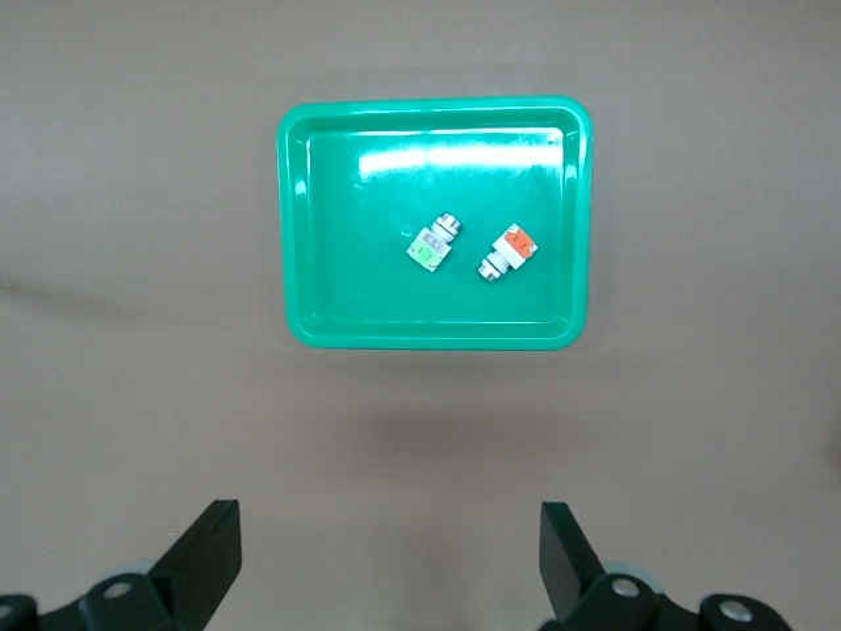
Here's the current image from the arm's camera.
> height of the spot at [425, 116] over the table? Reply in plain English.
Measured up from the table, the spot at [425, 116] is at 0.8 inches.
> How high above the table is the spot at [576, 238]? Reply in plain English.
The spot at [576, 238] is 1.0 inches above the table.
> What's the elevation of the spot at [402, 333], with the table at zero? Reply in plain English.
The spot at [402, 333] is 0.9 inches above the table.
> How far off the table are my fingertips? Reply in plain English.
The tool tip's height over the table is 16.8 inches.
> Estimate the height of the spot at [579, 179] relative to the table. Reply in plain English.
Relative to the table, the height of the spot at [579, 179] is 1.0 inches.
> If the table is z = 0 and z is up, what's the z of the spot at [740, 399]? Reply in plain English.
Measured up from the table, the spot at [740, 399] is at 0.0 inches.
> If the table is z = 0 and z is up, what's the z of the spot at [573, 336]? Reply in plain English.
The spot at [573, 336] is 1.1 inches above the table.
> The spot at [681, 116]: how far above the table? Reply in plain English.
The spot at [681, 116] is 0.0 inches above the table.
